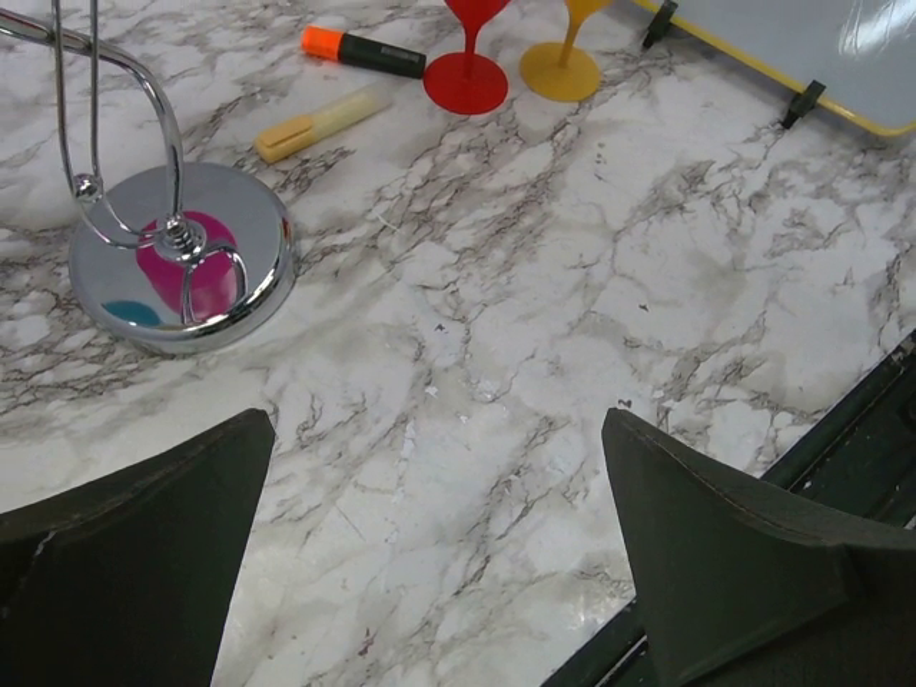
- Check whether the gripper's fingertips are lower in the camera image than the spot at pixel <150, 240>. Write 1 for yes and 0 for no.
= 1
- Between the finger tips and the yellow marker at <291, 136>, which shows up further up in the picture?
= the yellow marker at <291, 136>
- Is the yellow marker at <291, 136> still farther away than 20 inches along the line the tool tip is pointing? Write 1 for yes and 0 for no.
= 0
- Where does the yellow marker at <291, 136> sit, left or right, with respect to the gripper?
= left
